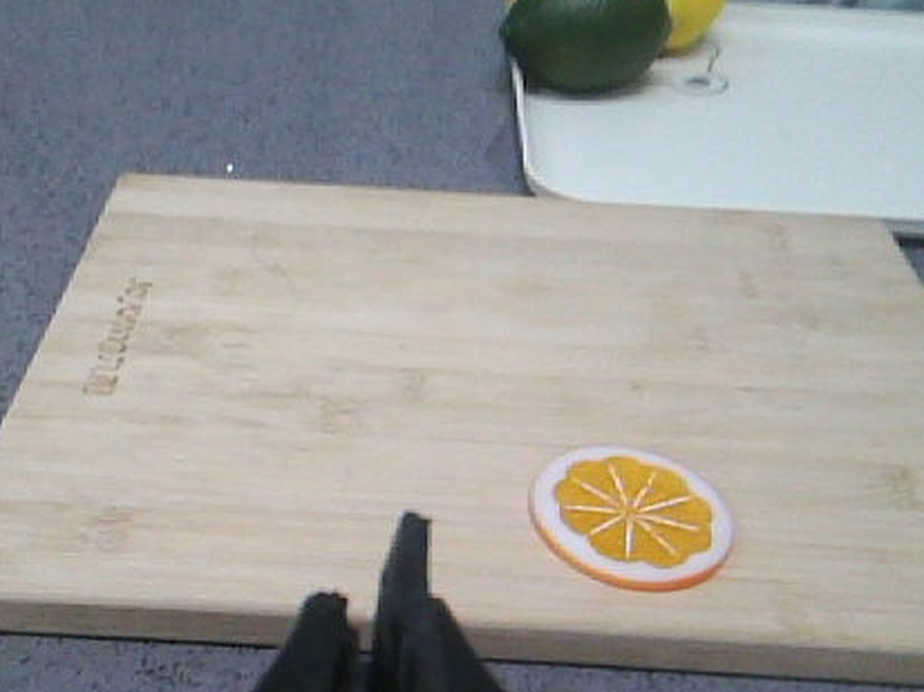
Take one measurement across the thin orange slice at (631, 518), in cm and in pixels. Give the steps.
True size ≈ 5.8 cm
Edges: (533, 486), (729, 551)
Size in the image = √((729 − 533)² + (551 − 486)²) = 206 px
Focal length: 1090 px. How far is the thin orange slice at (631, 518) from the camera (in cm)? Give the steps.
Depth = focal length × true size ÷ size in the image = 1090 × 5.8 ÷ 206 = 30.7 cm
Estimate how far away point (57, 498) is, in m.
0.32
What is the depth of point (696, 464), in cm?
34.4
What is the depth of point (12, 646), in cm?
29.7
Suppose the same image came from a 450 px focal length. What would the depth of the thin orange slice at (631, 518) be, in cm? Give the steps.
Depth = focal length × true size ÷ size in the image = 450 × 5.8 ÷ 206 = 12.7 cm
